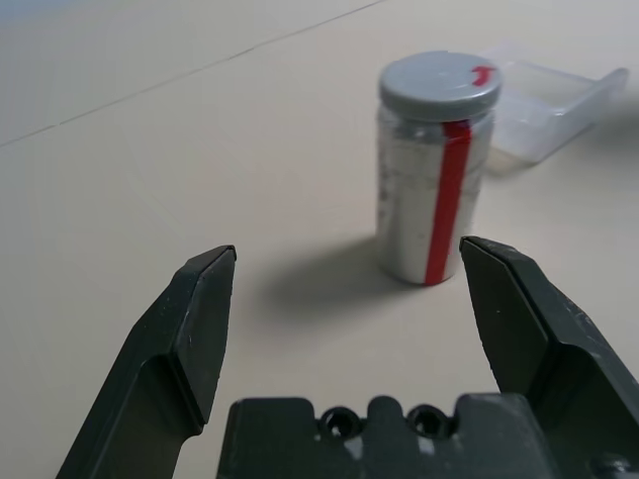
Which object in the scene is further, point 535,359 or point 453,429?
point 535,359

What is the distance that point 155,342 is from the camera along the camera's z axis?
0.08 m

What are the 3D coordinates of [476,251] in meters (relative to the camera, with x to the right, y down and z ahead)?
(0.045, 0.003, 0.113)

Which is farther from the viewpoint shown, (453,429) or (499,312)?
(499,312)

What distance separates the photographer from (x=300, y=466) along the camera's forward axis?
0.180 feet

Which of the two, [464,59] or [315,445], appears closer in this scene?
[315,445]

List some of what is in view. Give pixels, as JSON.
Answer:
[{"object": "bottle", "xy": [434, 168]}]

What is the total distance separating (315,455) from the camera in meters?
0.06

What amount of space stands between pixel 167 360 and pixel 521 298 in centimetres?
7.6

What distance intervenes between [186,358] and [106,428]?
0.066ft

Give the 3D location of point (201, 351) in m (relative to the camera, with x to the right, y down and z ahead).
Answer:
(-0.027, 0.026, 0.091)

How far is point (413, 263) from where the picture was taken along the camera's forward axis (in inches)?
9.09

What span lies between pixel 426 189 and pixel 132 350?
14.9 centimetres

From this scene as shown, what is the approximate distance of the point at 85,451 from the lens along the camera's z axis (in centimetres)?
6.2

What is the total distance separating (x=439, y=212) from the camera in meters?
0.20

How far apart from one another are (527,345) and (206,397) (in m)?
0.07

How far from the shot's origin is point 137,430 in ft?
0.23

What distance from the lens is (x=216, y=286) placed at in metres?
0.10
